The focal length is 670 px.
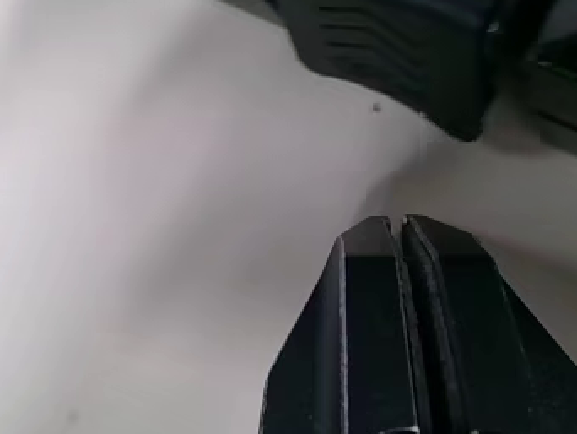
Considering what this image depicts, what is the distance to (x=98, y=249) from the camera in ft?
0.403

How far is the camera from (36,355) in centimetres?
12.4

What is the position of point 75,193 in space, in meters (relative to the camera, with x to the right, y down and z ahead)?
(-0.041, -0.005, 0.129)

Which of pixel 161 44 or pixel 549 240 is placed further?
pixel 161 44

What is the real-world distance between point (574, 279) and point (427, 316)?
0.030 metres

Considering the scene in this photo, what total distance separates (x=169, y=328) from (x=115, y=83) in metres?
0.051

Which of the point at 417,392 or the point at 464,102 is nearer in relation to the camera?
the point at 417,392

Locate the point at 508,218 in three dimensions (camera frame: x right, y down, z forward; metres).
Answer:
(0.031, 0.000, 0.093)

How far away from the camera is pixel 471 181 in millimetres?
95

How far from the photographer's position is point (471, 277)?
2.93 inches

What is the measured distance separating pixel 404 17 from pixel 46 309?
0.285 feet

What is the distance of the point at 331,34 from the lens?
0.294 ft

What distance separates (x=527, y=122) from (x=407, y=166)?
1.9cm

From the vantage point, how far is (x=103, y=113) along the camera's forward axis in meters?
0.130

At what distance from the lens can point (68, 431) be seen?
0.117 meters

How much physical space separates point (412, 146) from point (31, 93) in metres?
0.087

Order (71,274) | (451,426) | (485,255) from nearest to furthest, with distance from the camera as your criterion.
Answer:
(451,426) → (485,255) → (71,274)

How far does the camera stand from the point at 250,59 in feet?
0.380

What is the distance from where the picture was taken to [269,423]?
2.43 inches

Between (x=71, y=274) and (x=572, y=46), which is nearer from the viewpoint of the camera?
(x=572, y=46)

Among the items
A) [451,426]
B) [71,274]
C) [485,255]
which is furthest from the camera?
[71,274]

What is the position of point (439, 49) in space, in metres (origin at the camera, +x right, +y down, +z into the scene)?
(0.018, -0.019, 0.076)
